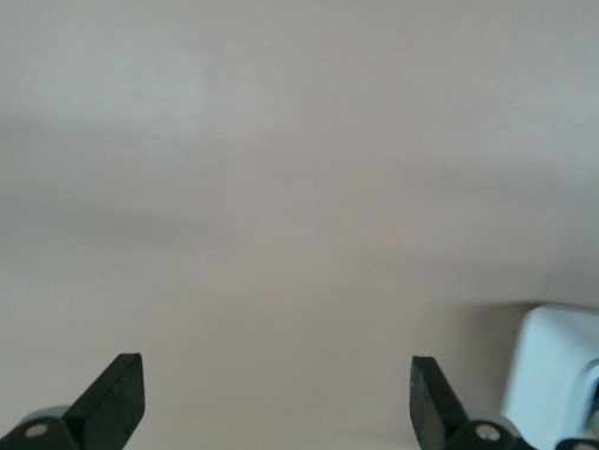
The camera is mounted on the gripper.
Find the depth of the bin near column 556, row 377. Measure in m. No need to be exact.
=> 0.36
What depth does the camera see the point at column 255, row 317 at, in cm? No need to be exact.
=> 46
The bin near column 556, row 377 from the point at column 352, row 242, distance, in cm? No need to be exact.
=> 20
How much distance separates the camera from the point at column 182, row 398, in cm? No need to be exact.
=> 48
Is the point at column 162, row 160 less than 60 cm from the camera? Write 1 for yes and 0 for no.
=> 1
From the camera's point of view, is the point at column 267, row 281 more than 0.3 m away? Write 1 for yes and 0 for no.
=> 1
